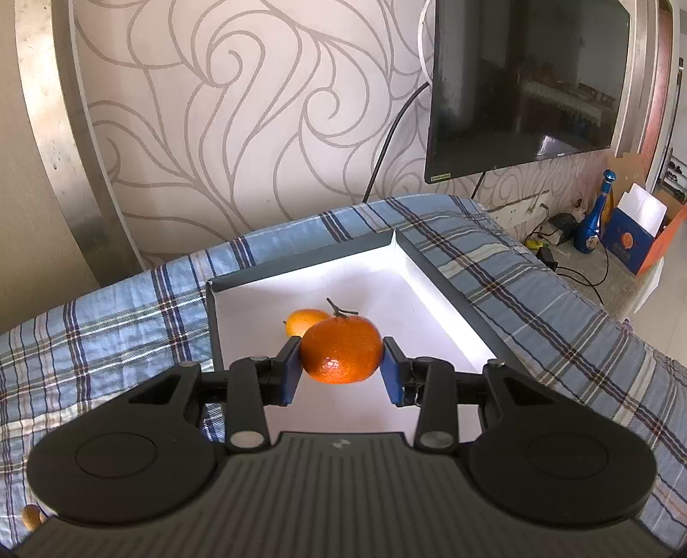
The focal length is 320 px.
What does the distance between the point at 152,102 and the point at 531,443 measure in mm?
439

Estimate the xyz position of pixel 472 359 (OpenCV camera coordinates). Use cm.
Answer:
(9.5, 6.6, 21.7)

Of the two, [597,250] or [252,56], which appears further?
[597,250]

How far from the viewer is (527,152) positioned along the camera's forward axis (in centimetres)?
56.0

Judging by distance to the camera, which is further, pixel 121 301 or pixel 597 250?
pixel 597 250

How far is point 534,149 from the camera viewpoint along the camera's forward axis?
1.862 feet

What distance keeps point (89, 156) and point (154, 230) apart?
0.500ft

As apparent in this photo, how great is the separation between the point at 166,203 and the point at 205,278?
7.28 inches

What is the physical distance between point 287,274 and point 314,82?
28.5 centimetres

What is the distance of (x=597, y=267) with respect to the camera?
0.85 meters

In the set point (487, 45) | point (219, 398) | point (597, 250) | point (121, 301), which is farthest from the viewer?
point (597, 250)

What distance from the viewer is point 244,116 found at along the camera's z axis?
1.217 ft

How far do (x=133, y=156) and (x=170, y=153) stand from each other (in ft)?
0.17

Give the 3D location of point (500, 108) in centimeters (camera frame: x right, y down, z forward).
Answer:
(27.1, -27.7, 45.3)

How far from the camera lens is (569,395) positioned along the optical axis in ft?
0.62

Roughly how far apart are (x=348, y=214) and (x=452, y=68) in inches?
10.44

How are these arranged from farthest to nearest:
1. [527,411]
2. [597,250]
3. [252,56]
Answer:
[597,250], [252,56], [527,411]

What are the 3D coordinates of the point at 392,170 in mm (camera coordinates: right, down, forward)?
(85, -173, 537)

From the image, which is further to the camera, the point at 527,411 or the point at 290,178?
the point at 290,178

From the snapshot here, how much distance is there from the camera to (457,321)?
0.23 m

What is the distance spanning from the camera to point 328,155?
465 mm

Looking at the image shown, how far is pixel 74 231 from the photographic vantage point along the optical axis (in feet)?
0.92

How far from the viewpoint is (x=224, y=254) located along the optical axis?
29.6 centimetres
